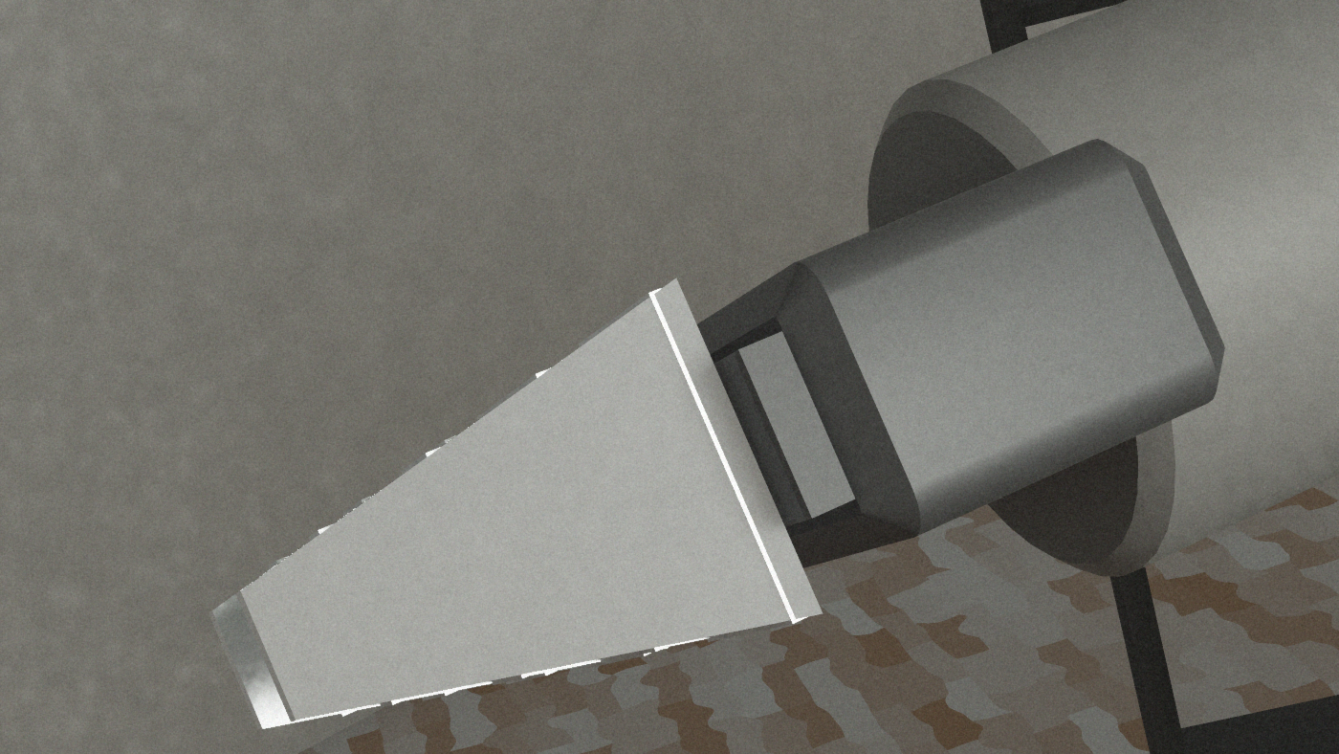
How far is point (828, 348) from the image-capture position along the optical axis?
0.263 m

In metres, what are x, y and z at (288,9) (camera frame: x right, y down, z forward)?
(-0.505, -0.487, 3.510)

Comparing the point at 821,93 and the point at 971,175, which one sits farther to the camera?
the point at 821,93

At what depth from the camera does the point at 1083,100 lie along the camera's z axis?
308 mm

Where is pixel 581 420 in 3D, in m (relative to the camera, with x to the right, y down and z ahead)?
(-0.009, 0.004, 0.272)

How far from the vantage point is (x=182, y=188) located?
341.3 cm

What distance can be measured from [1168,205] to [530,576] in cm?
8.6

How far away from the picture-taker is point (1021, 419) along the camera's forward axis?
0.265 metres

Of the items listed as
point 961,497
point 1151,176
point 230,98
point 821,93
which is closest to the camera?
point 961,497

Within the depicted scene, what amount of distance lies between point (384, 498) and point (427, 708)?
3355 millimetres

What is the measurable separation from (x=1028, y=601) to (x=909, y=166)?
10.235ft

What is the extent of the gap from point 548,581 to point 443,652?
0.014m

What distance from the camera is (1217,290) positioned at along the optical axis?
0.300m

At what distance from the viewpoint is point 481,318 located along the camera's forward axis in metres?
3.729

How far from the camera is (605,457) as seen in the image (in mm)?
272

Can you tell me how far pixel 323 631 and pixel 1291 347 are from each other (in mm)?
115

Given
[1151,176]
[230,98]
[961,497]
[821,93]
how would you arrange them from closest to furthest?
[961,497]
[1151,176]
[230,98]
[821,93]

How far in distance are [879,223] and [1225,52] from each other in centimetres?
5.4

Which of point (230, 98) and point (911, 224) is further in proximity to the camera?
point (230, 98)

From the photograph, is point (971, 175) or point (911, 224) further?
point (971, 175)

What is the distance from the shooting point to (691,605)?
10.65 inches

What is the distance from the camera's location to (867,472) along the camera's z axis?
263mm

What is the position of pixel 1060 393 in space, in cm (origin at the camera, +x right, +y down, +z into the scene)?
(3.9, 0.2, 26.7)
